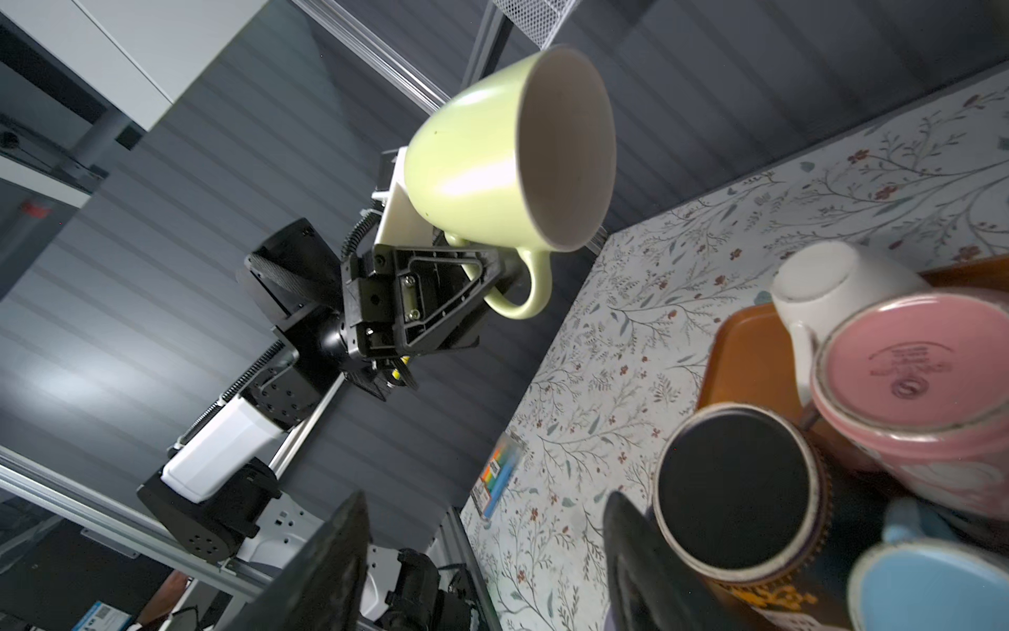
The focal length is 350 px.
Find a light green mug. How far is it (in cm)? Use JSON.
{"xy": [510, 169], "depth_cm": 14.8}
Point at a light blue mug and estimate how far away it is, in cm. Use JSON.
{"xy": [895, 583], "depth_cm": 14.7}
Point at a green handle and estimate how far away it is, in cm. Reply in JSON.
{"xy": [537, 257], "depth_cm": 17.6}
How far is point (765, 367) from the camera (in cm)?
35.4
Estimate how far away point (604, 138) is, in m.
0.188
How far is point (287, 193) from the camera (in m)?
0.769
